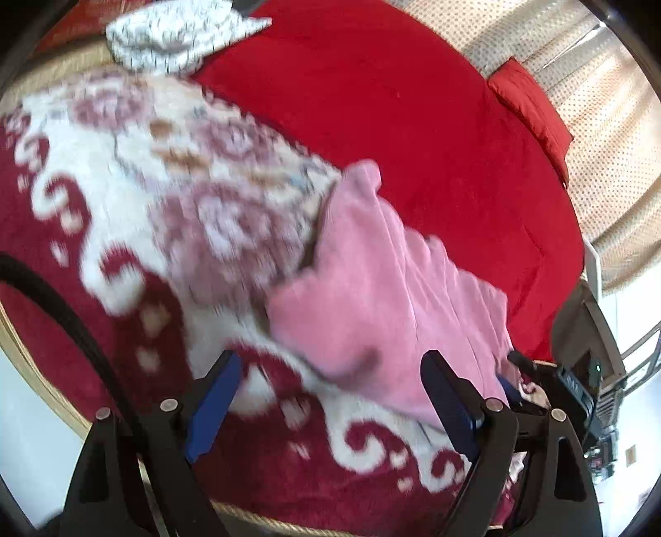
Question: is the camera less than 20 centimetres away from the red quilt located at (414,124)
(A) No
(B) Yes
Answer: A

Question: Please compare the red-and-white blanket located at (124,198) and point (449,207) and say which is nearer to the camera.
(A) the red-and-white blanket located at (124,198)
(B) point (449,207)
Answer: A

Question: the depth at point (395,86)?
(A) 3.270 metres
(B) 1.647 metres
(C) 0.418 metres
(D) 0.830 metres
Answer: C

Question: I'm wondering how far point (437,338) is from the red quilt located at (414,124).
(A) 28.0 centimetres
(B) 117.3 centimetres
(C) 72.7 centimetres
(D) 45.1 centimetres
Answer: D

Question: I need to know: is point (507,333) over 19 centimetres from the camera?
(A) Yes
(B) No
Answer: A

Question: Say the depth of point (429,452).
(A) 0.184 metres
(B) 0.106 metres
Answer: A

